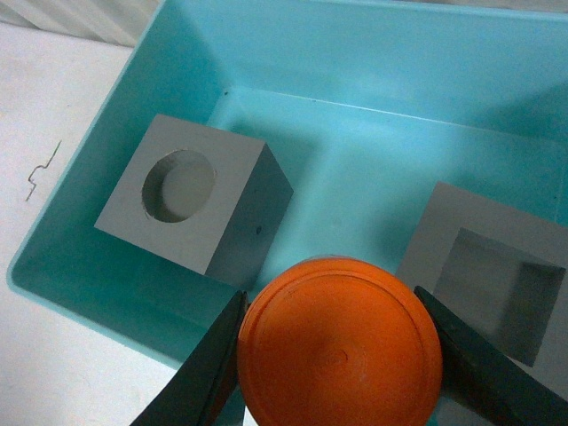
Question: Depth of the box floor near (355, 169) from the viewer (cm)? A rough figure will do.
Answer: 29

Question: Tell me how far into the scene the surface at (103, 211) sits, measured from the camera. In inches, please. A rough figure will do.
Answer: 9

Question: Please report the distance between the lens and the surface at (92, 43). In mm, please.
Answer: 422

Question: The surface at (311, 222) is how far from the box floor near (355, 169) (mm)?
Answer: 57

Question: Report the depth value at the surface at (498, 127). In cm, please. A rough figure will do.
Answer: 27

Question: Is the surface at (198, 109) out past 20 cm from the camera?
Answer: yes

